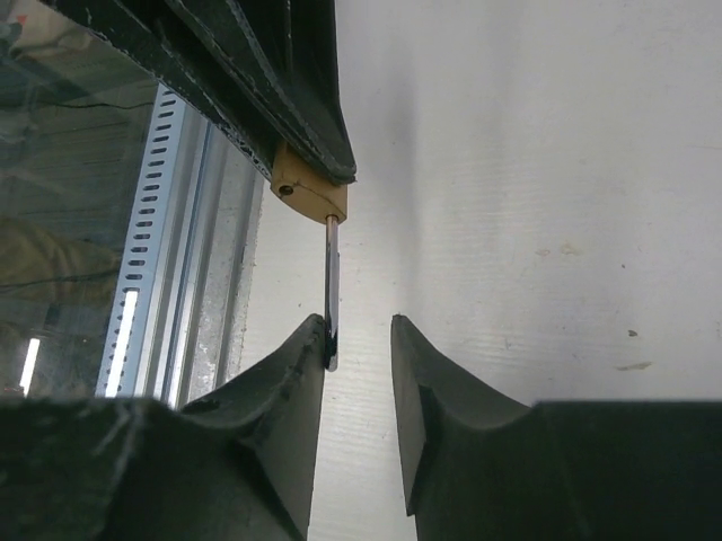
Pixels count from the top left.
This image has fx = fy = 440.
The range from the camera to the spot at (656, 365) is 215 millimetres.
The depth at the spot at (563, 56) is 265 millimetres.
From where the picture was taken, the spot at (331, 68) is about 166 millimetres away.
